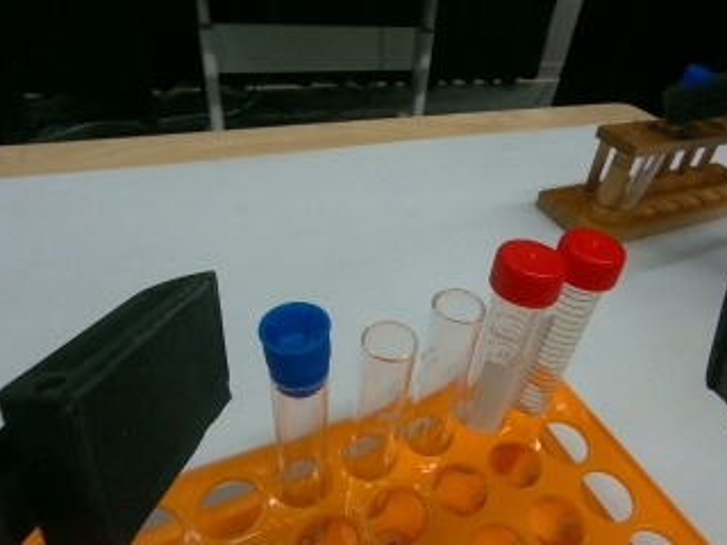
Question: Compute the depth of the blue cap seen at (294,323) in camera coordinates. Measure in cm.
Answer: 12 centimeters

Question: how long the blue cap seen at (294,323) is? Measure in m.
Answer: 0.02 meters

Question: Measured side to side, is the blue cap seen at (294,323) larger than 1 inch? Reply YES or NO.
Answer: NO

